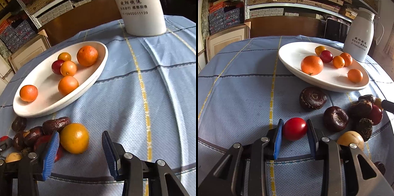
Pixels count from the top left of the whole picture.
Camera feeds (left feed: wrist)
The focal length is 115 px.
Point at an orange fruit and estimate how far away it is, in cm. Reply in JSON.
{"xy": [74, 138], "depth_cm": 12.5}
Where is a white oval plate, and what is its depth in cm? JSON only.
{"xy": [43, 82], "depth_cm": 31.3}
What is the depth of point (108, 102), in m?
0.172
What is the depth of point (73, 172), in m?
0.127
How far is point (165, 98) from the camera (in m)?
0.128
